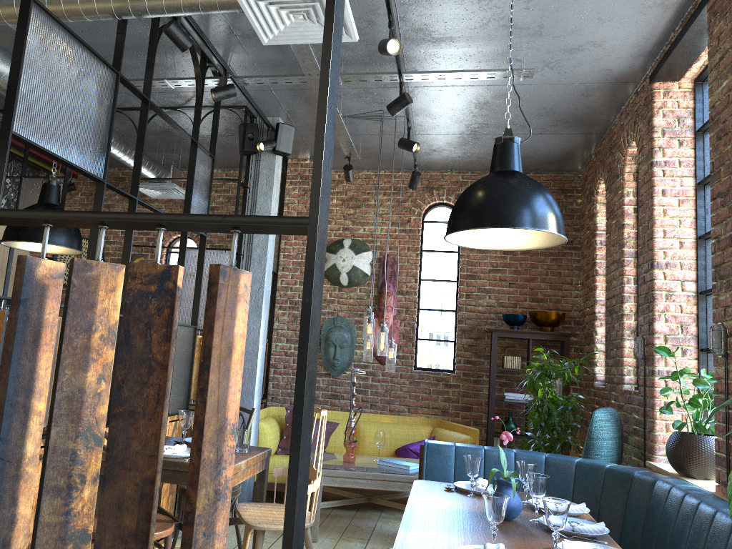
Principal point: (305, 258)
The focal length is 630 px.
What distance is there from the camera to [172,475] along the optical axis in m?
3.09

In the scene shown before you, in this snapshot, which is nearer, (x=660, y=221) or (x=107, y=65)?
(x=107, y=65)

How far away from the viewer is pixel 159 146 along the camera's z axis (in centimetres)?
660

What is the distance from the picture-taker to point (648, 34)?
12.3 ft

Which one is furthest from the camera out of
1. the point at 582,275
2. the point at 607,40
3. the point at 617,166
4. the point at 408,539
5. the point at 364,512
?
the point at 582,275

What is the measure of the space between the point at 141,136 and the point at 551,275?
14.3 ft

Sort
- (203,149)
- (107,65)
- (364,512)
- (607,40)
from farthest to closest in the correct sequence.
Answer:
1. (364,512)
2. (203,149)
3. (607,40)
4. (107,65)

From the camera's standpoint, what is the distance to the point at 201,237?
15.1 feet

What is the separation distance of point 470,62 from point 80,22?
103 inches

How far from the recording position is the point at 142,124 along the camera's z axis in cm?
365

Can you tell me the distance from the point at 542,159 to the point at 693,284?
2.50 metres

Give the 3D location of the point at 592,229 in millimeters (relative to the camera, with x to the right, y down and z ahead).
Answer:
(2574, -255, 5656)

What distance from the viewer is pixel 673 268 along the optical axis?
3.88 meters

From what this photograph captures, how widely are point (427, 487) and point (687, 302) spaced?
1999 millimetres

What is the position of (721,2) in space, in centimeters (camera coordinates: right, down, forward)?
(199, -123, 303)

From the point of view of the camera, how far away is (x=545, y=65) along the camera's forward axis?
422 cm

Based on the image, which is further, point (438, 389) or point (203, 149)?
point (438, 389)

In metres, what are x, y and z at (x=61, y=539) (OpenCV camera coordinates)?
(-0.26, 0.30, 0.67)

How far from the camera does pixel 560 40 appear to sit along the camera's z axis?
12.8 ft

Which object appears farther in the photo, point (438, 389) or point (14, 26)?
point (438, 389)

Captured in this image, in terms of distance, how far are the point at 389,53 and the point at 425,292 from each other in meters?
3.61

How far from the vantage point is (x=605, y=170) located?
5.26 metres

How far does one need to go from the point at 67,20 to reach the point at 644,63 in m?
3.55
